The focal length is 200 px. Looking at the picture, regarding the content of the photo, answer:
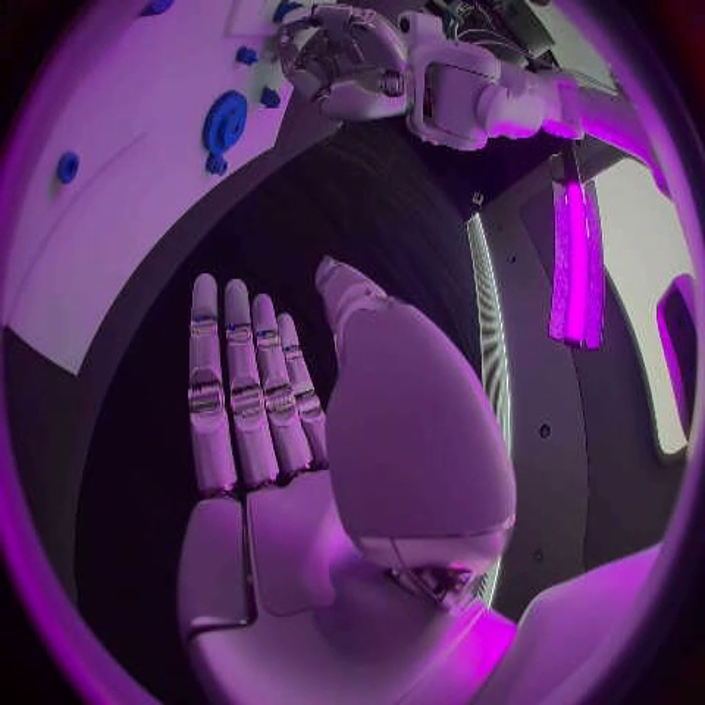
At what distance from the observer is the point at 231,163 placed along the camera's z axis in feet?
0.667

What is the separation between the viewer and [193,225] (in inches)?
8.57

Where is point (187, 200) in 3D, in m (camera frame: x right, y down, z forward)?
(-0.191, -0.146, 0.165)

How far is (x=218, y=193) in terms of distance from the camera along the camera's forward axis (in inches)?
9.24

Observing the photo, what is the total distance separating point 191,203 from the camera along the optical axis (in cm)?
17.6

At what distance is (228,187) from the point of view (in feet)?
0.832

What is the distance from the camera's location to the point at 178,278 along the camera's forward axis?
0.763ft

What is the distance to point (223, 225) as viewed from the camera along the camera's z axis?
0.967ft

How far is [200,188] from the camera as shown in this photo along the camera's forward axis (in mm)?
176

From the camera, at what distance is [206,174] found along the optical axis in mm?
170

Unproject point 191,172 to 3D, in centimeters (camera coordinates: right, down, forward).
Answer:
(-17.2, -15.9, 14.4)
